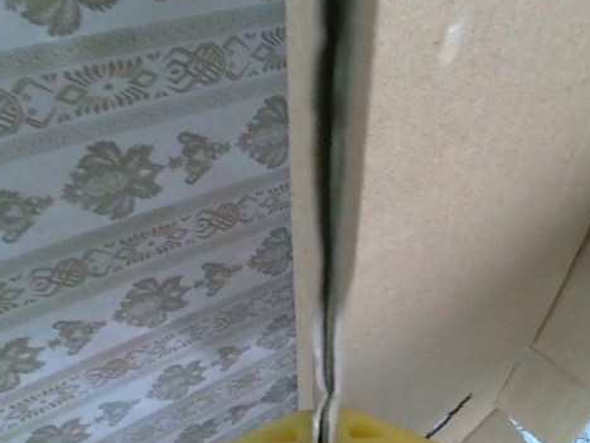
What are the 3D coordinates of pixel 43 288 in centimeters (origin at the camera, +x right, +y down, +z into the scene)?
(-19.8, 5.3, 39.1)

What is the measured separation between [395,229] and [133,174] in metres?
0.301

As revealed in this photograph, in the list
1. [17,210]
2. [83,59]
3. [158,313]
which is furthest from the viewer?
[158,313]

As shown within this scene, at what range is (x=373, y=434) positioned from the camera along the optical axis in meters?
0.078

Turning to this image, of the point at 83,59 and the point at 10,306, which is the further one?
the point at 10,306

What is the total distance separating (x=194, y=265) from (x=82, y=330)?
0.112 m

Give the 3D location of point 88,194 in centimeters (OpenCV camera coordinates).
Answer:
(-15.0, -1.9, 36.5)

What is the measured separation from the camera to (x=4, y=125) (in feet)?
1.012

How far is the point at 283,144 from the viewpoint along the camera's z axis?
43.2cm

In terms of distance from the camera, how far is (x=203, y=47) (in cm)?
34.4

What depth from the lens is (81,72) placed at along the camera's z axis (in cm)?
31.4

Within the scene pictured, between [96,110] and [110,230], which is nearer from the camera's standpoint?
[96,110]

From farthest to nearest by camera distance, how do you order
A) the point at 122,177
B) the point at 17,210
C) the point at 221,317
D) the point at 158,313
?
the point at 221,317 → the point at 158,313 → the point at 122,177 → the point at 17,210

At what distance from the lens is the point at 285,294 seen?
1.858ft

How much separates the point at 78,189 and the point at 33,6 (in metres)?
0.123

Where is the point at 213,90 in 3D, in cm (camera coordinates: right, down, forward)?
(-5.9, -9.5, 36.7)

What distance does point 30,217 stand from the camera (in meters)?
0.352

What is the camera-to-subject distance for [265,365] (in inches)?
25.15

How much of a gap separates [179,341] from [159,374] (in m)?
0.049

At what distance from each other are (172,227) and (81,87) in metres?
0.141

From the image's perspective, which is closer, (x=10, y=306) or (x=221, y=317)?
(x=10, y=306)

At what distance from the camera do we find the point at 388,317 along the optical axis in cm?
12.9

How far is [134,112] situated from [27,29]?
0.080 metres
